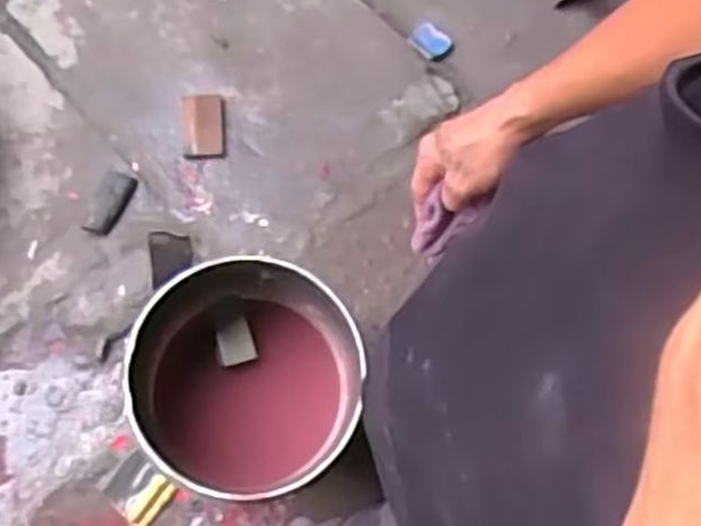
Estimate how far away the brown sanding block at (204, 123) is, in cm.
150.2
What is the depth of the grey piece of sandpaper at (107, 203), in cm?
146.2
